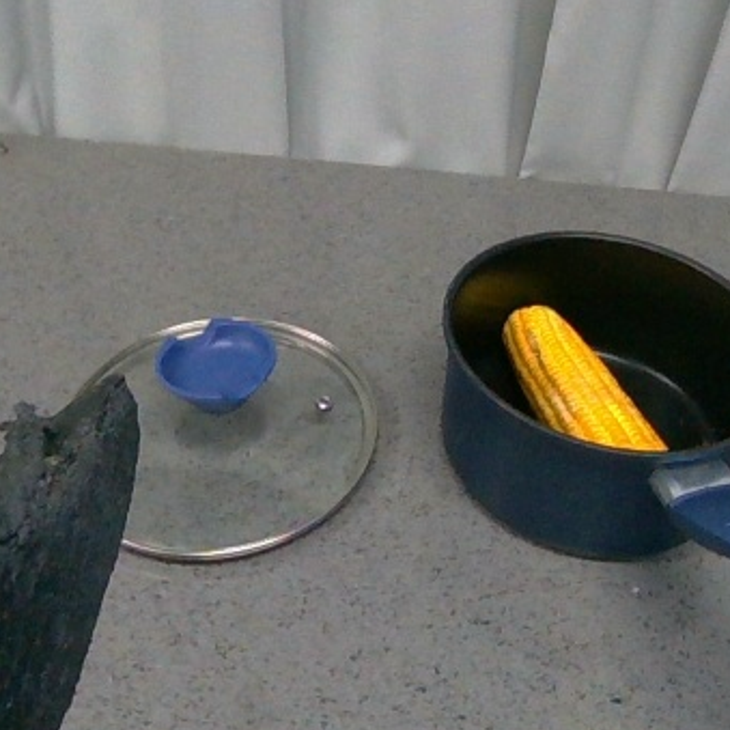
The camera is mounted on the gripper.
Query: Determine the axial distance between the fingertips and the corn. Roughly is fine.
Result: Estimated 256 mm.
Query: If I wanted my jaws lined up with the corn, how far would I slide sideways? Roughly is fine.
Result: About 73 mm to the right.
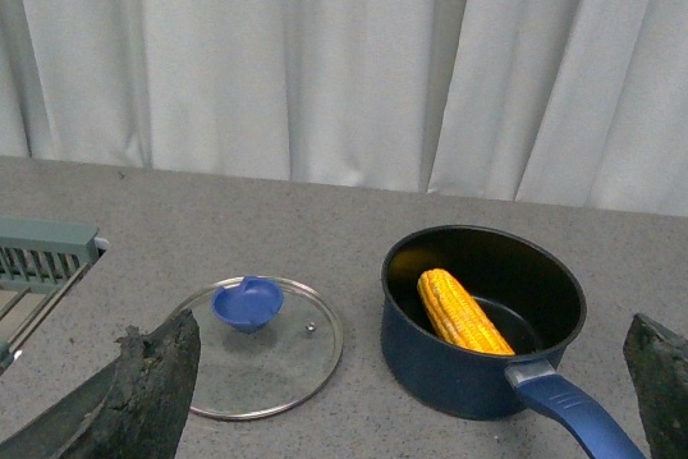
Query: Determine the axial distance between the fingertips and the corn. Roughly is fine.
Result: Estimated 256 mm.
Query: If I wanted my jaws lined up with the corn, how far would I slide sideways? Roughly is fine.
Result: About 73 mm to the right.
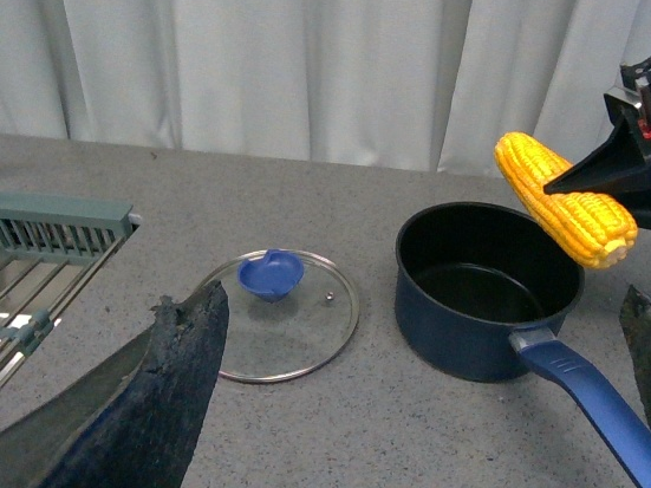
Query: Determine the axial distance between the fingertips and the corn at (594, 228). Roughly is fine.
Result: Estimated 185 mm.
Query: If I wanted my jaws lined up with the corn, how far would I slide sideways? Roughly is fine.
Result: About 134 mm to the right.
